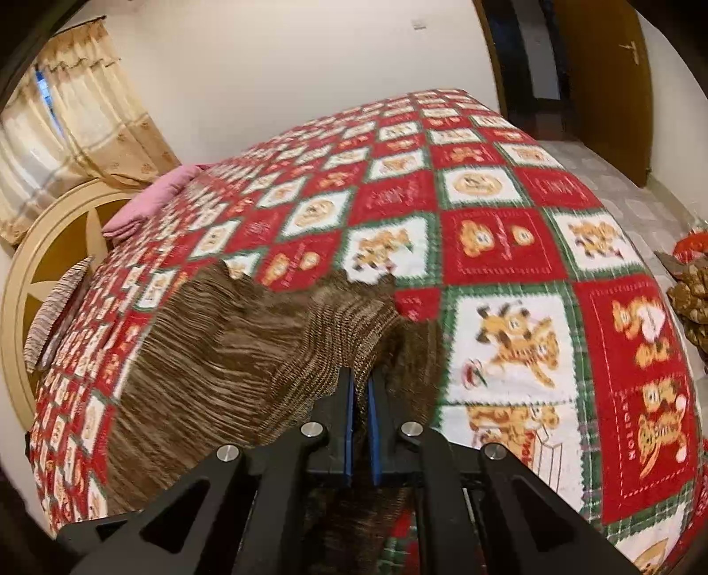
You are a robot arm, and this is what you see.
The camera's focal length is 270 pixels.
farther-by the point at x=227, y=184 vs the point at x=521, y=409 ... 54.6 cm
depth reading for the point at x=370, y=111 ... 70.4 cm
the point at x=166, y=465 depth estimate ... 10.7 cm
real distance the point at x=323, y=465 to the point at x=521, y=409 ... 10.1 cm
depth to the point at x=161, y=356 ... 14.4 cm
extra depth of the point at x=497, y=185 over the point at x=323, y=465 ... 17.0 cm
